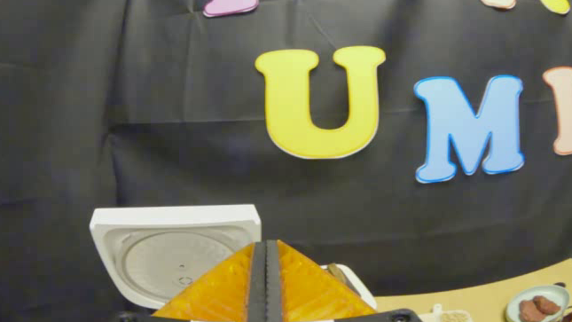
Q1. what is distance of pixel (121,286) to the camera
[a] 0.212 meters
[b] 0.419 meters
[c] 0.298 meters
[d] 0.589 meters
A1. b

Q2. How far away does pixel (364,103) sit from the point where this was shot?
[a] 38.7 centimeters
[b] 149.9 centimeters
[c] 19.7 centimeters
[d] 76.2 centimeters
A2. d

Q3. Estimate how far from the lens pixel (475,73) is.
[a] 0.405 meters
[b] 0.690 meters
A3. b

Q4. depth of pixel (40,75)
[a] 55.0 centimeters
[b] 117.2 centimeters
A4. a

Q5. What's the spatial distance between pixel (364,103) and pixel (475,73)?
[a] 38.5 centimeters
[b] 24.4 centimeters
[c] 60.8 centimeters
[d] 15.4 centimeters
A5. a

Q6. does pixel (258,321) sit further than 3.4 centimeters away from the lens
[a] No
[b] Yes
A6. b

